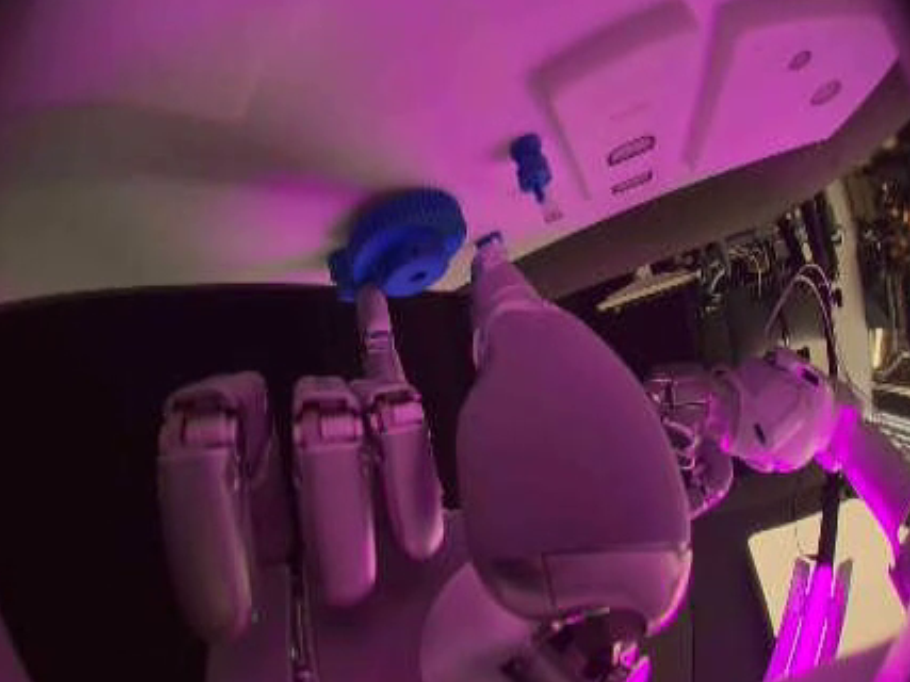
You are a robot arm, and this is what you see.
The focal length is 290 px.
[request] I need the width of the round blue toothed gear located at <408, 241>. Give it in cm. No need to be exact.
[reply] I'd say 4 centimeters.
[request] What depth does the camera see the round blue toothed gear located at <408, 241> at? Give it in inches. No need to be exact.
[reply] Approximately 5 inches.
